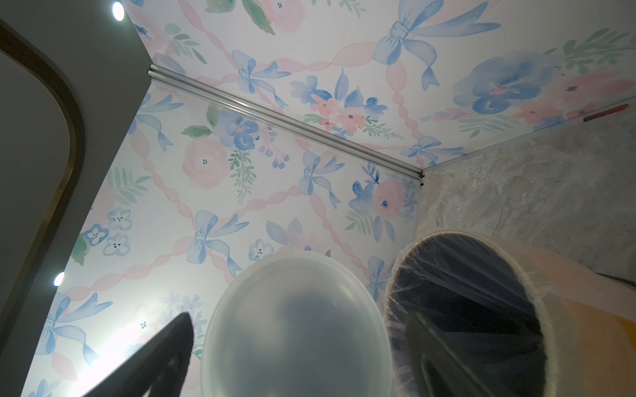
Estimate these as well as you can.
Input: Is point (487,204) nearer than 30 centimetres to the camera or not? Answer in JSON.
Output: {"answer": false}
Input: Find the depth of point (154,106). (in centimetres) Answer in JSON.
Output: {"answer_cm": 66.6}
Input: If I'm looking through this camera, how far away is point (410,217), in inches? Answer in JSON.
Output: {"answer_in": 32.5}
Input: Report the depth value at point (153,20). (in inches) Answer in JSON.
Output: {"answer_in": 20.5}
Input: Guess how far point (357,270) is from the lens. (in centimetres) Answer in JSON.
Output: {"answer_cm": 75.3}
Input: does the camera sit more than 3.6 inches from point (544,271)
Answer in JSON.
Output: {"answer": true}
